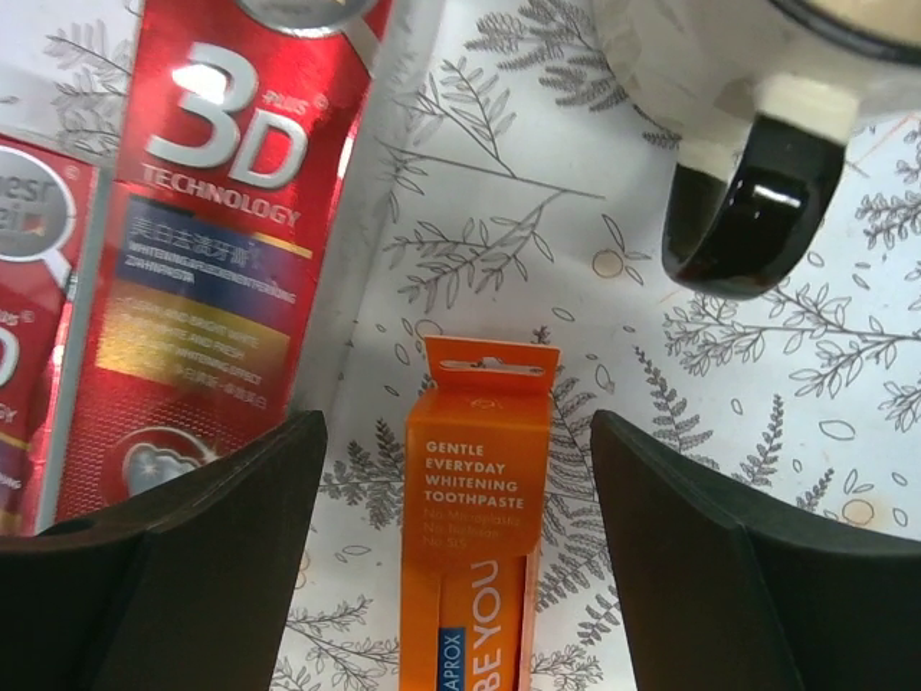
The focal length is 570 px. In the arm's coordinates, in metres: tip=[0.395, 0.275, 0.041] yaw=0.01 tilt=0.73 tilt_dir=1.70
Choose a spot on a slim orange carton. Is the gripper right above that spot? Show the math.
Slim orange carton: at (475, 490)
Spot straight below the gripper: (455, 424)
Gap right in the image ≈ 0.006 m
Gap up in the image ≈ -0.015 m
Image right, in the arm's axes = (cos(yaw), sin(yaw)) = (cos(0.01), sin(0.01)) = (1.000, 0.010)
Image up, in the arm's axes = (-sin(yaw), cos(yaw)) = (-0.010, 1.000)
Move = gap right * image right + gap up * image up = 0.006 * (1.000, 0.010) + (-0.015) * (-0.010, 1.000) = (0.006, -0.015) m
New position = tip + move = (0.395, 0.275) + (0.006, -0.015) = (0.401, 0.260) m
Distance to move = sqrt(0.006^2 + (-0.015)^2) = 0.016 m
Lined up (within 0.02 m)? 0.016 < 0.02, so yes
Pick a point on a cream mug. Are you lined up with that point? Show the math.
Cream mug: at (749, 187)
Spot straight below the gripper: (455, 424)
Gap right in the image ≈ 0.051 m
Gap up in the image ≈ 0.053 m
Image right, in the arm's axes = (cos(yaw), sin(yaw)) = (cos(0.01), sin(0.01)) = (1.000, 0.010)
Image up, in the arm's axes = (-sin(yaw), cos(yaw)) = (-0.010, 1.000)
Move = gap right * image right + gap up * image up = 0.051 * (1.000, 0.010) + 0.053 * (-0.010, 1.000) = (0.050, 0.054) m
New position = tip + move = (0.395, 0.275) + (0.050, 0.054) = (0.445, 0.329) m
Distance to move = sqrt(0.050^2 + 0.054^2) = 0.074 m
Lined up (within 0.02 m)? 0.074 >= 0.02, so no
